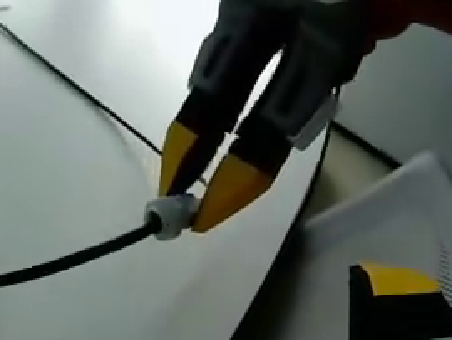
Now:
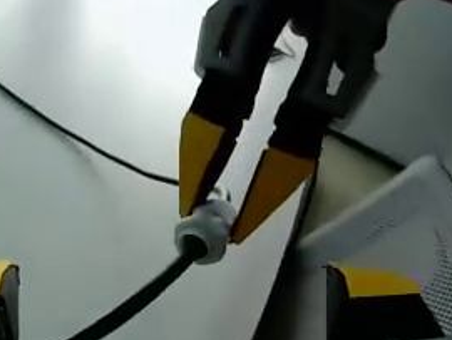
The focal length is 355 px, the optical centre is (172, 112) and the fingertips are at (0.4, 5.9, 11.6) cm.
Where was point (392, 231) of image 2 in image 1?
[388, 219]
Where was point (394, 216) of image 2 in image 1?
[391, 205]
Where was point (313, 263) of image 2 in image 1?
[316, 246]
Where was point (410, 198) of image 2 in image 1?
[409, 193]
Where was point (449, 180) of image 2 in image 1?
[449, 181]
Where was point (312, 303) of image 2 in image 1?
[313, 282]
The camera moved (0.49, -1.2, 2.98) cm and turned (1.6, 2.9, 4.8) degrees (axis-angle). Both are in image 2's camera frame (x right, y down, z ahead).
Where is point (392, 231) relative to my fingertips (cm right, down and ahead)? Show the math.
In image 1: (388, 219)
Lens distortion: too large to triangulate
Estimated depth: about 26.1 cm
Right of the camera: about 19.7 cm
Down from the camera: about 10.7 cm
Offset = (right, down, depth) - fingertips = (19.7, 10.7, 26.1) - (0.4, 5.9, 11.6) = (19.3, 4.8, 14.5) cm
Between the fingers? no
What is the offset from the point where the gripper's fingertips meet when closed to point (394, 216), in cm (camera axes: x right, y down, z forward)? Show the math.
In image 1: (391, 205)
Lens distortion: too large to triangulate
Estimated depth: about 26.7 cm
Right of the camera: about 20.1 cm
Down from the camera: about 9.5 cm
Offset = (right, down, depth) - fingertips = (20.1, 9.5, 26.7) - (0.4, 5.9, 11.6) = (19.7, 3.6, 15.1) cm
Between the fingers? no
